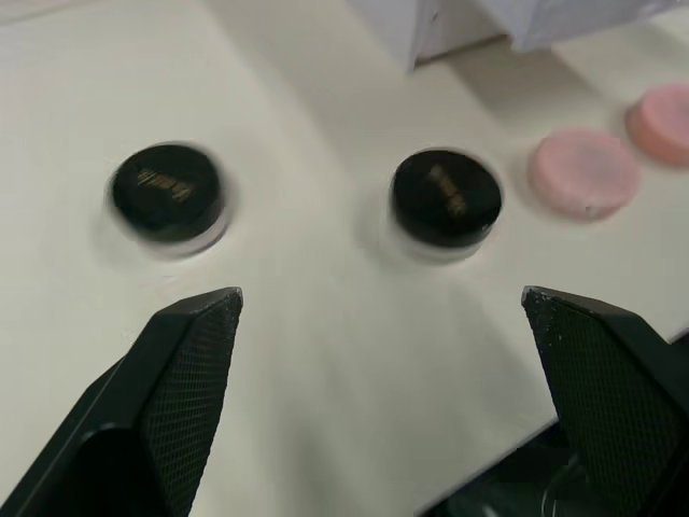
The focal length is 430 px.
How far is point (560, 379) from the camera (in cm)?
8.4
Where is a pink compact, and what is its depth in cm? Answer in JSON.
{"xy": [659, 121], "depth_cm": 23.1}
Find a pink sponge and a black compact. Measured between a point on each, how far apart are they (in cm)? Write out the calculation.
Pink sponge: pixel (585, 175), depth ~ 21.1 cm
Black compact: pixel (446, 198), depth ~ 18.1 cm
Offset across the image ~ 7.9 cm
Depth offset = 21.1 - 18.1 = 3.0 cm
Total distance = sqrt(offset across the image**2 + depth offset**2) = sqrt(7.9**2 + 3.0**2) = 8.5 cm
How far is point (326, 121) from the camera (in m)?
0.234
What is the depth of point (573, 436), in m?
0.079
